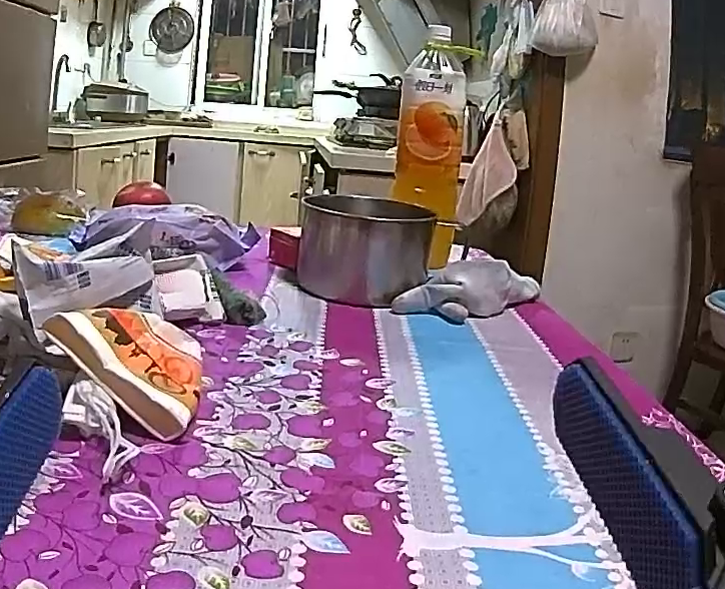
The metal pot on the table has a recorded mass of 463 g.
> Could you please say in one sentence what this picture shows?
The picture shows a kitchen table with a colourful patterned cloth, holding a metal pot, a bottle of orange drink and various packets, with two blue gripper pads at the sides.
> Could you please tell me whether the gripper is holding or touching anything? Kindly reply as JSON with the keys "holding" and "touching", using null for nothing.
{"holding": null, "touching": null}
> Are the camera and the spot at pixel (545, 366) less than 20cm apart? Answer yes or no.
No
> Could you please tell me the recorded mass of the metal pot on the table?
463 g
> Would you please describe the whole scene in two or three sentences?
A table covered with a purple, blue and grey patterned cloth stands in a home kitchen, with packets and bags cluttered on the left and a metal pot and an orange drink bottle towards the back. Behind it are light wooden cabinets, a worktop with cookware, and a window. Bags hang near a doorway on the right, and blue gripper pads show at both sides of the view.
> Judge whether the flowered tablecloth @ (288, 557) lies more than 10cm away from the camera. Answer yes or no.
Yes
> Can you tell how much farther the camera is from the steel pot @ (366, 244) than from the spot @ (98, 419)? Reply in plain English.
It's 29.8cm deeper.
> Using depth, how far is the spot @ (98, 419) from the orange juice bottle @ (431, 127)? Reply in plain English.
My estimate is 56.4cm.
